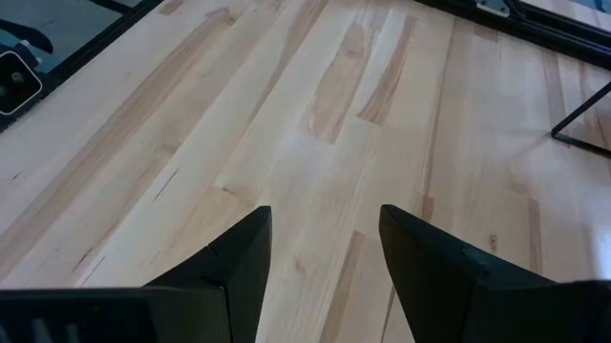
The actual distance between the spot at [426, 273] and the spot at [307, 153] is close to 237 mm.
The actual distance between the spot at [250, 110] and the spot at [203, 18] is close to 163 mm.
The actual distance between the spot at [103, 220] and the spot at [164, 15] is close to 271 mm.
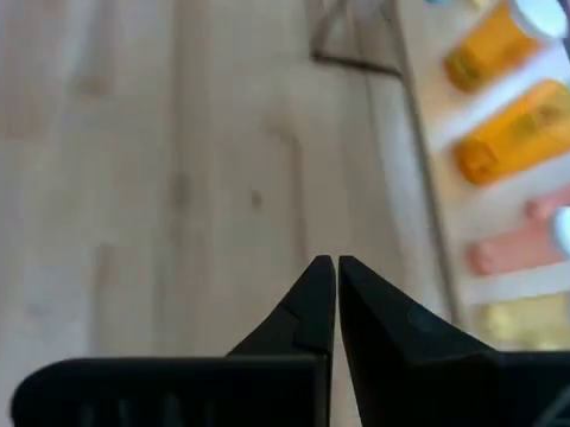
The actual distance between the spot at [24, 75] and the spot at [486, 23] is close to 346 mm.
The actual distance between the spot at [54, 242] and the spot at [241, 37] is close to 265 mm.
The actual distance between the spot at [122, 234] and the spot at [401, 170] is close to 287 mm.
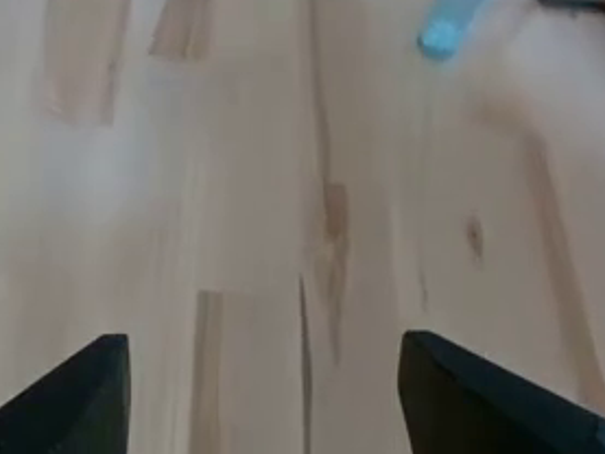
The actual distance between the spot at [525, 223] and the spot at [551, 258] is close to 21 mm.
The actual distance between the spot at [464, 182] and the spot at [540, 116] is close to 71 mm.
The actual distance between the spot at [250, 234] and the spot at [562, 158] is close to 176 mm.
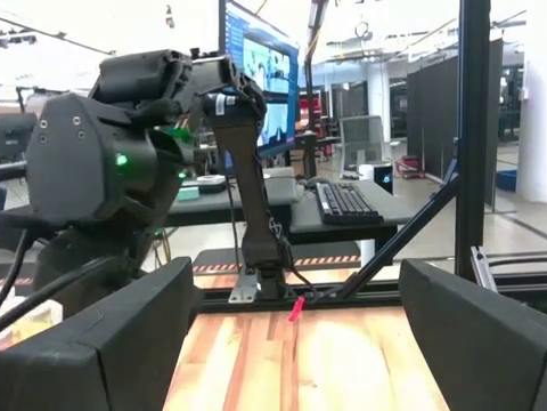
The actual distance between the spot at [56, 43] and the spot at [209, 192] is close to 4634 mm.
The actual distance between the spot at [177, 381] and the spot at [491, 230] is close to 3477 mm.
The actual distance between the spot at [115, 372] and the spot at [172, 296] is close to 26 mm.
